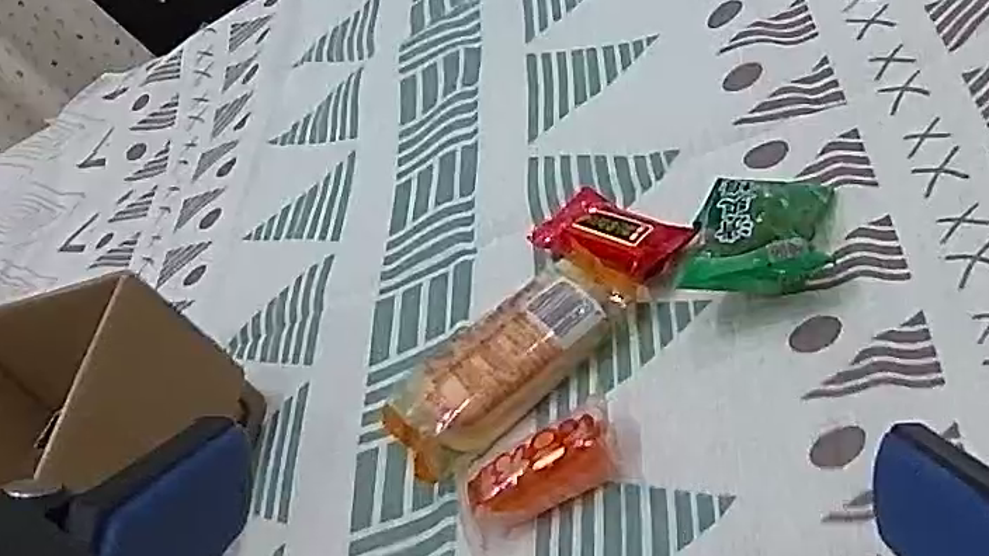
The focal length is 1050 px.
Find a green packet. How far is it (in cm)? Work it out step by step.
Location: (757, 225)
Opposite edges: (751, 292), (757, 182)
Span in pixels = √((757 − 751)² + (292 − 182)²) = 110 px
Real span ≈ 3.8 cm
Depth = focal length × real span ÷ span in pixels = 1050 × 3.8 ÷ 110 = 36.3 cm
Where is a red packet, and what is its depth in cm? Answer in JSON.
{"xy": [594, 225], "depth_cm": 41.4}
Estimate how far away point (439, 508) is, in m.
0.370
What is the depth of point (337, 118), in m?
0.616
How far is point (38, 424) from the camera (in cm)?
49.9
